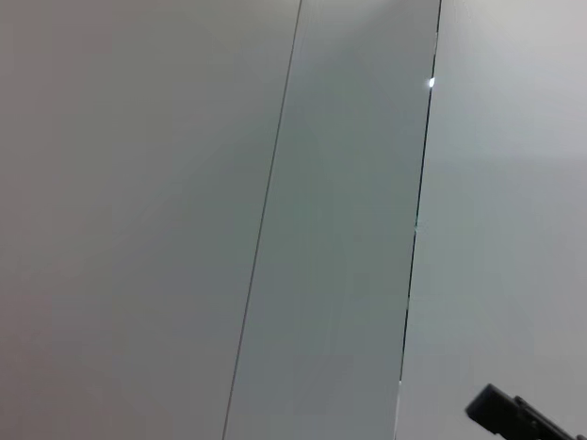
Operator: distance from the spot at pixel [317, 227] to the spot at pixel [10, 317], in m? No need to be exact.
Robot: 0.39m
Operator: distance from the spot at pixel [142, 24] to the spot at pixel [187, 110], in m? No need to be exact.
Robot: 0.08m
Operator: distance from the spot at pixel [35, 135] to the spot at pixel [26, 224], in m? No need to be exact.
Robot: 0.06m
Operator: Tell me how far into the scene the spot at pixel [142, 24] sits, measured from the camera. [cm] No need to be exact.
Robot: 47cm
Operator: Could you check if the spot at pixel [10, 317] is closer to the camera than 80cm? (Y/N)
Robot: Y
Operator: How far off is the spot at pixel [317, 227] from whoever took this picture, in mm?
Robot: 694mm
